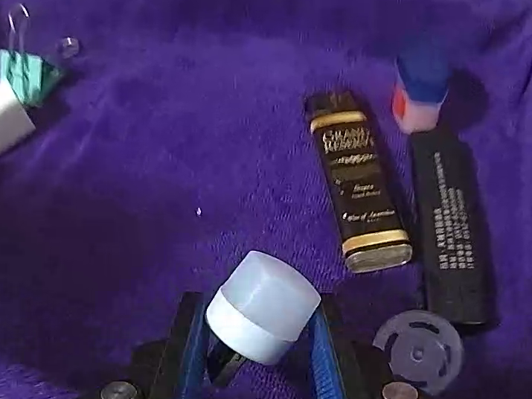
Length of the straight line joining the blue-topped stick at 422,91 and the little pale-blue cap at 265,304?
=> 10.2 centimeters
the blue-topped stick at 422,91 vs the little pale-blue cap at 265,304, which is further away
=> The blue-topped stick
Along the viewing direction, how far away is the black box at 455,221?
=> 14.3 centimeters
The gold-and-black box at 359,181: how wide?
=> 2.3 centimeters
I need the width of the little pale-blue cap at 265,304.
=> 2.2 centimeters
